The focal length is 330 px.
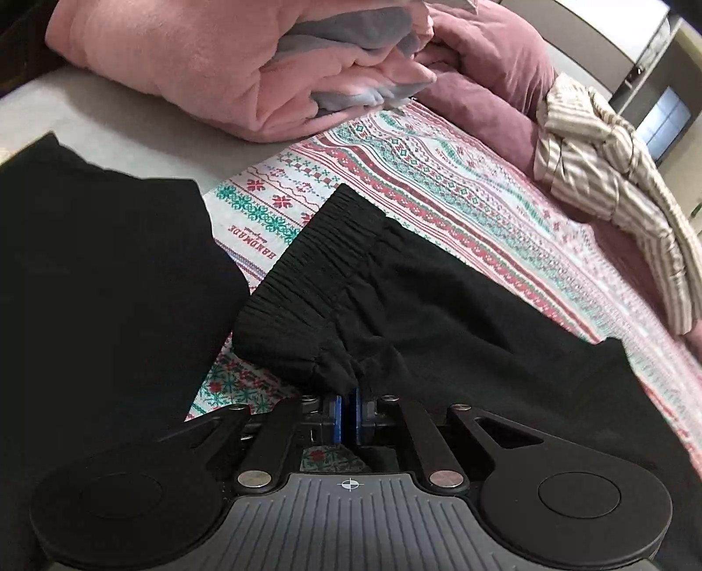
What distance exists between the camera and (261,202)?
242mm

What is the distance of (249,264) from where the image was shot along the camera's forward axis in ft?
0.693

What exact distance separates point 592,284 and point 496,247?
213mm

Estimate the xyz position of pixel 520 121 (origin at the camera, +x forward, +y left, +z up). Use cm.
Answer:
(49.9, -32.6, 35.2)

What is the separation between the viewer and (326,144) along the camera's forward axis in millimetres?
322

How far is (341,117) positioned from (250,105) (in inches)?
5.75

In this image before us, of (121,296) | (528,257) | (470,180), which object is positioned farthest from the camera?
(470,180)

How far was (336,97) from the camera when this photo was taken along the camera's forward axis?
1.013 ft

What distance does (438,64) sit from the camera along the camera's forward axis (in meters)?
0.503

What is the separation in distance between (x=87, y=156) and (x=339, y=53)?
27.3 cm

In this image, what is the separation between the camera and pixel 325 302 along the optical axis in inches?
7.36

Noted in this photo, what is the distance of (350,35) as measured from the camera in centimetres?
27.0

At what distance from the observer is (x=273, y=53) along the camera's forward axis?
209mm

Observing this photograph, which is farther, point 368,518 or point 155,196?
point 155,196

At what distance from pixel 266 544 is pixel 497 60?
729 millimetres

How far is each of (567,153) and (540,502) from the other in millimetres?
617

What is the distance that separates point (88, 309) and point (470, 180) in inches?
16.86

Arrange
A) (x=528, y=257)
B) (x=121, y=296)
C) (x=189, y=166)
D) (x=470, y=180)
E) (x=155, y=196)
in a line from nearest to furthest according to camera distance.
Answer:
(x=121, y=296) < (x=155, y=196) < (x=189, y=166) < (x=528, y=257) < (x=470, y=180)

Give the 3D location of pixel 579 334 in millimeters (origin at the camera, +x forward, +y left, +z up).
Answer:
(310, -264, -36)

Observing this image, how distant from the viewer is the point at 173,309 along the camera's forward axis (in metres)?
0.159

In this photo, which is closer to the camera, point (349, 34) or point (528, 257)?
point (349, 34)

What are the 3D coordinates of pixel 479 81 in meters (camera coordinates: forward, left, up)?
(0.515, -0.260, 0.451)

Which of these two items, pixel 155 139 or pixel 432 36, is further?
pixel 432 36
